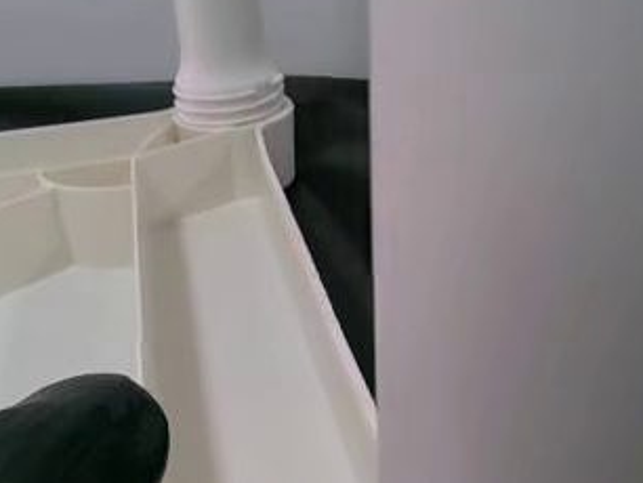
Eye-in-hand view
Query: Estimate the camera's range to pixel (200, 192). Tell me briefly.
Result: Looks like 0.39 m.
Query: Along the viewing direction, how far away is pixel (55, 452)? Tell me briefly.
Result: Around 0.07 m.
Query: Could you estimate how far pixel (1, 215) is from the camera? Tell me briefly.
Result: It's about 0.35 m away.
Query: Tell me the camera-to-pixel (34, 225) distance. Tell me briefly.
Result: It's roughly 0.36 m from the lens.
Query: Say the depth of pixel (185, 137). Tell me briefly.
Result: Pixel (185, 137) sits about 0.39 m away.
